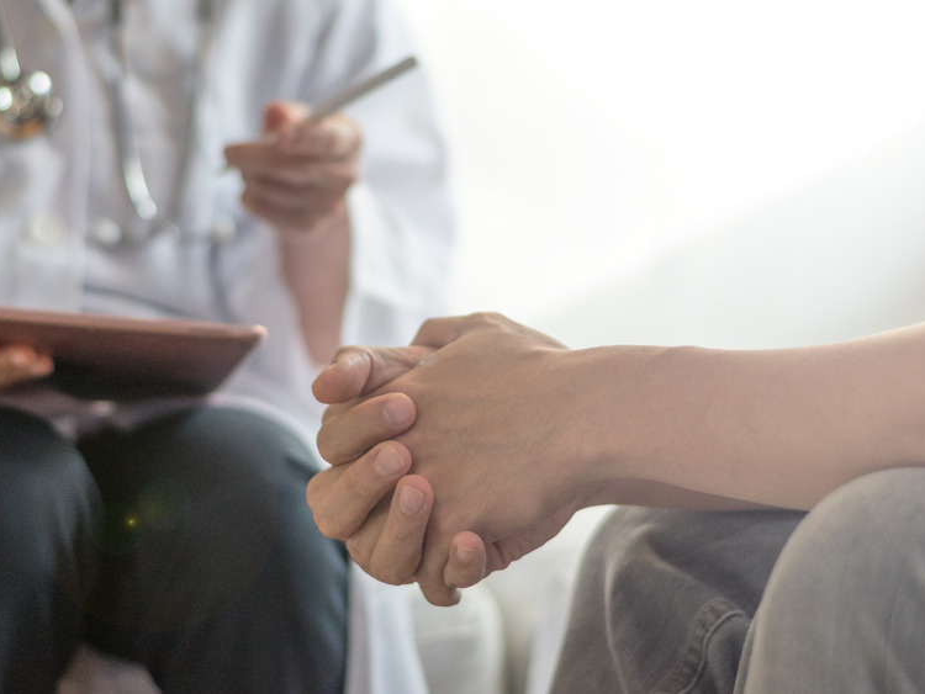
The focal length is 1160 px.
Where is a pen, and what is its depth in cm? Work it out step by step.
Location: (354, 93)
Edge pixels: (218, 171), (416, 61)
Apparent size = sqrt((416 - 218)^2 + (171 - 61)^2) = 227 px
Physical size: about 12.8 cm
Depth = focal length * physical size / apparent size = 1160 * 12.8 / 227 = 65.4 cm
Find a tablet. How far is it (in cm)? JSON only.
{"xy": [101, 348], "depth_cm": 60.0}
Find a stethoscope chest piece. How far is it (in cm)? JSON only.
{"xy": [21, 102], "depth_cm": 73.5}
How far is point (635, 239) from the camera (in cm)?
89.0
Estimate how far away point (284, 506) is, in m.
0.620
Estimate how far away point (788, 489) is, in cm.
45.4
